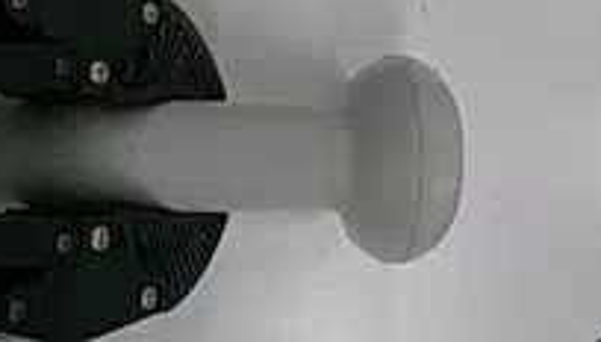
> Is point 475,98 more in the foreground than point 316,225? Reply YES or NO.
NO
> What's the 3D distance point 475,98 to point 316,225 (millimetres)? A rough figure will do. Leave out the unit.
107
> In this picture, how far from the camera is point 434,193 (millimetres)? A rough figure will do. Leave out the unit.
198
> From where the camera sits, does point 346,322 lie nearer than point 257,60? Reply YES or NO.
NO
